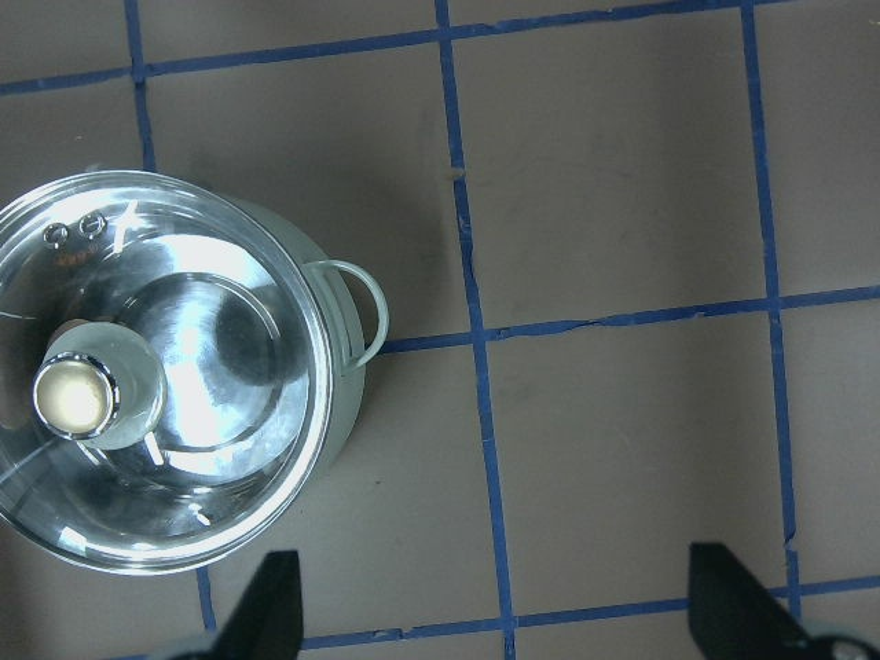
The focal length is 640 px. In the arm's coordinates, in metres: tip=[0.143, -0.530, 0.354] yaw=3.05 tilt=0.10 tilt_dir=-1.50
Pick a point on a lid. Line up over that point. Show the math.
Lid: pixel (145, 253)
Where the gripper would land: (467, 403)
Gap right in the picture: about -0.225 m
Gap up in the picture: about 0.115 m
Picture right, in the arm's axes = (cos(yaw), sin(yaw)) = (cos(3.05), sin(3.05)) = (-0.996, 0.091)
Picture up, in the arm's axes = (-sin(yaw), cos(yaw)) = (-0.091, -0.996)
Move = gap right * picture right + gap up * picture up = -0.225 * (-0.996, 0.091) + 0.115 * (-0.091, -0.996) = (0.214, -0.135) m
New position = tip + move = (0.143, -0.530) + (0.214, -0.135) = (0.357, -0.665) m
Length of the move = sqrt(0.214^2 + (-0.135)^2) = 0.253 m
Already lined up (within 0.02 m)? 0.253 >= 0.02, so no
